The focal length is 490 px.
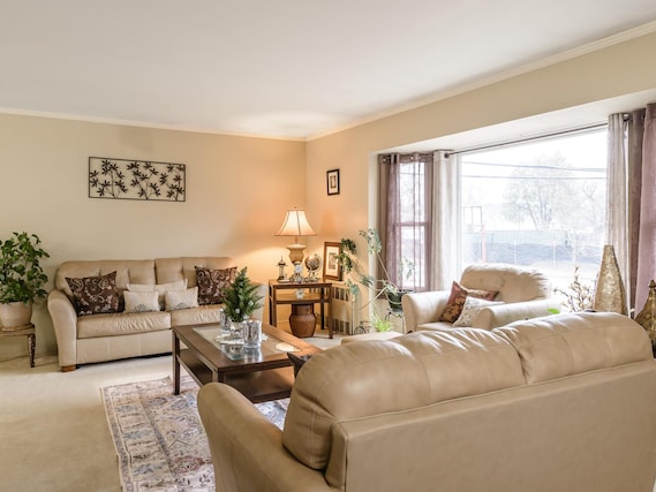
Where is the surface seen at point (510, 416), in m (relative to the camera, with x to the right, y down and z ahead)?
(0.47, 0.44, 1.26)

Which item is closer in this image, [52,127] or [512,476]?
[512,476]

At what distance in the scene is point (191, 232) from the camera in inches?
229

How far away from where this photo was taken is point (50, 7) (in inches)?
105

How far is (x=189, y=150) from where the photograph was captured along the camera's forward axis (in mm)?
5775

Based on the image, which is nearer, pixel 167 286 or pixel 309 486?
pixel 309 486

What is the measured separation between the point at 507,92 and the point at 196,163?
141 inches

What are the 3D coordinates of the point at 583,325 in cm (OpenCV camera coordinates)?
(80, 25, 153)

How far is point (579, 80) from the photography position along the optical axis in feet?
10.9

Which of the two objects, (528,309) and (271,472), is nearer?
(271,472)

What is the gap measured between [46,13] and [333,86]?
2157mm

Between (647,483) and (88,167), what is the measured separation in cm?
536

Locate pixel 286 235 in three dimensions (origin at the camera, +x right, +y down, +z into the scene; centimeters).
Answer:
(-50, -13, 594)

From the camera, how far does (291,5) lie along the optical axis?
104 inches

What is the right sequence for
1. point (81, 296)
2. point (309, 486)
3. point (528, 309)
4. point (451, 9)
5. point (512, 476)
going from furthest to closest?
point (81, 296)
point (528, 309)
point (451, 9)
point (512, 476)
point (309, 486)

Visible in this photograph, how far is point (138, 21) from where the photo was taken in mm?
2838

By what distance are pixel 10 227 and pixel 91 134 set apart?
4.09 ft

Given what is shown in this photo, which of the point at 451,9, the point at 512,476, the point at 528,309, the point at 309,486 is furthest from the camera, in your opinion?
the point at 528,309

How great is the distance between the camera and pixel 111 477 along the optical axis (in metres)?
2.46

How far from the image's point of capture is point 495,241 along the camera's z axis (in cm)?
478

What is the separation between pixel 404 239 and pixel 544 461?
410 cm

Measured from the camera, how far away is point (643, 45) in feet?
9.78

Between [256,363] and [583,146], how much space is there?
3111 mm
